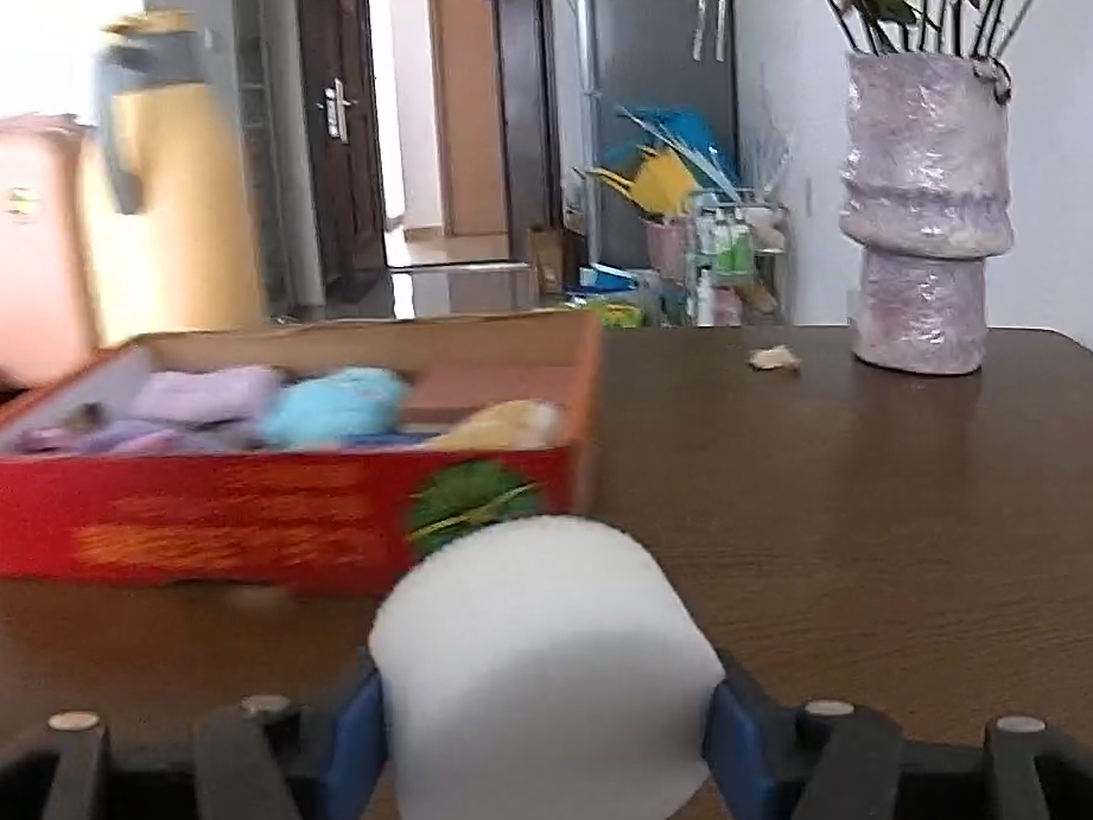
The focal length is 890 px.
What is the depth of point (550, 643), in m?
0.116
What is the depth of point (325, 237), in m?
4.249
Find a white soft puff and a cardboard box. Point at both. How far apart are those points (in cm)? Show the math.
White soft puff: pixel (548, 677), depth ≈ 11.6 cm
Cardboard box: pixel (338, 521), depth ≈ 36.7 cm
Gap in the image plane ≈ 8.9 cm
Depth gap = 36.7 - 11.6 = 25.1 cm
Total distance = √(gap in the image plane² + depth gap²) = √(8.9² + 25.1²) = 26.6 cm
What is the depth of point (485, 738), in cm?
11.8
